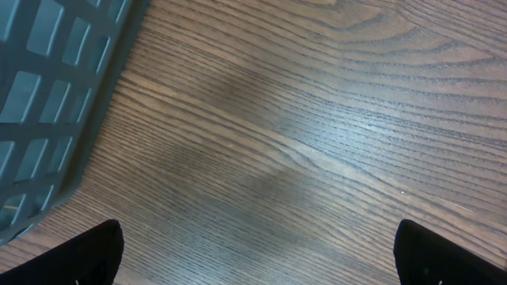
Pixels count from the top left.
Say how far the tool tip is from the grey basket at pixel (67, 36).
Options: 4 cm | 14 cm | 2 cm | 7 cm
14 cm
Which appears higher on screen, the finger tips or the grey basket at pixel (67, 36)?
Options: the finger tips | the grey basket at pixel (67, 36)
the grey basket at pixel (67, 36)
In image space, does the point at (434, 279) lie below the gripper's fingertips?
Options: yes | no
yes
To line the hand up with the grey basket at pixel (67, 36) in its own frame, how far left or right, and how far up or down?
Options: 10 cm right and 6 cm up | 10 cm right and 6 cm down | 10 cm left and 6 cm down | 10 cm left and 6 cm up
10 cm left and 6 cm up
